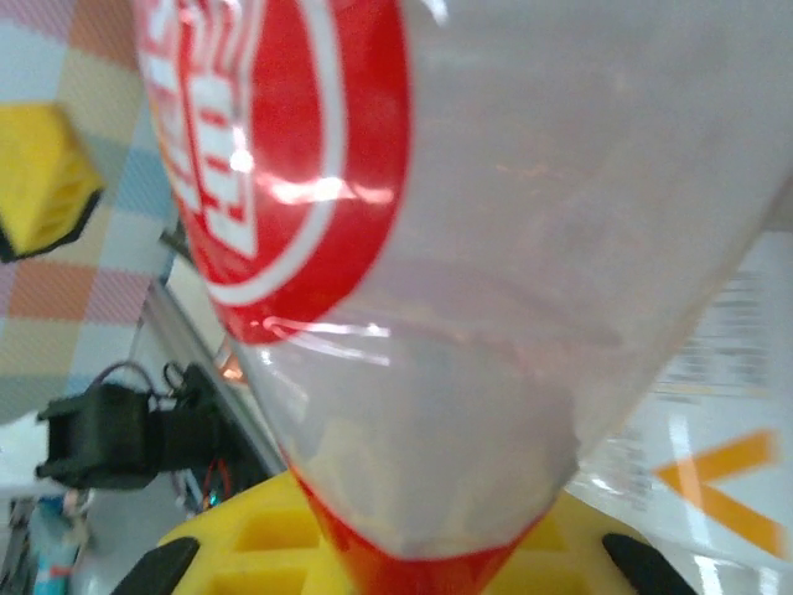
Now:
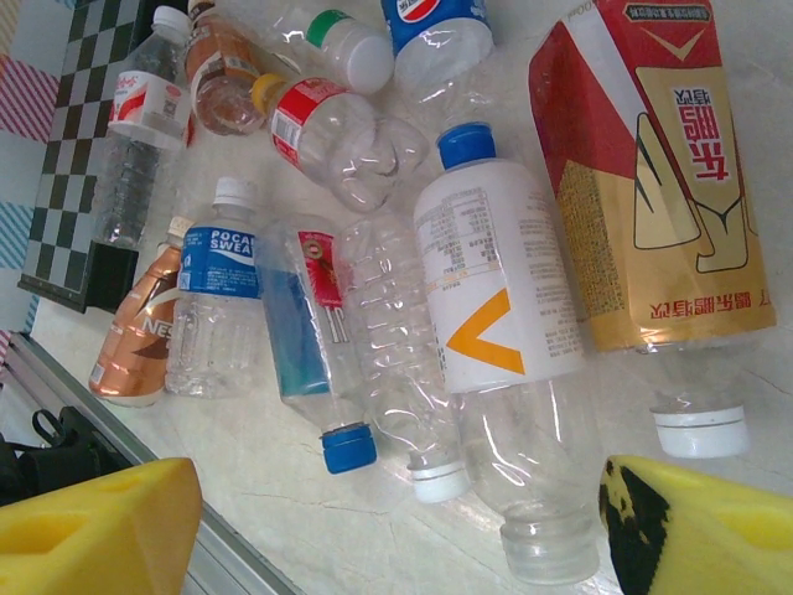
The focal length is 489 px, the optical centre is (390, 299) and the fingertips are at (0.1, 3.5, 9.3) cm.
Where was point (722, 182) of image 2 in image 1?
out of view
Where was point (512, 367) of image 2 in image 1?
[764, 543]
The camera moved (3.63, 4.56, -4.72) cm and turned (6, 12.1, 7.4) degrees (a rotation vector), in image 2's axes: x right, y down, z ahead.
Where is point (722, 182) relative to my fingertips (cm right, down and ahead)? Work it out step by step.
Same point in image 1: out of view, so can't triangulate
Depth ≈ 17.5 cm
Right of the camera ≈ 12.1 cm
Down from the camera ≈ -4.2 cm
From the fingertips = (right, down, depth) − fingertips = (12.1, -4.2, 17.5) − (0.1, 3.5, 9.3) = (12.0, -7.7, 8.2) cm
Is that point where the fingertips would close? no
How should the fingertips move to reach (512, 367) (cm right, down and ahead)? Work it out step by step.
Same point in image 1: (764, 543)
Lens distortion: small
With the camera's turn undone = (764, 543) rotated by (-6, -12.1, -7.4) degrees = (663, 532)
Disparity in y = 532 − 367 = 165 px
Pixels from centre = 532 − 299 = 233 px
Depth = (focal length × move down − pixels from centre × move ahead) / disparity = (489 × 4.56 − 233 × (-4.72)) / 165 = (2229.84 − (-1099.76)) / 165 = 3329.6 / 165 = 20.2 cm
Right of the camera = (x − centre x) × depth / focal length = (512 − 390) × 20.2 / 489 = 5.0 cm
Down from the camera = (y − centre y) × depth / focal length = (367 − 299) × 20.2 / 489 = 2.8 cm
From the fingertips = (right, down, depth) − fingertips = (5.0, 2.8, 20.2) − (0.1, 3.5, 9.3) = (4.9, -0.7, 10.9) cm
Is that point where the fingertips would close? no
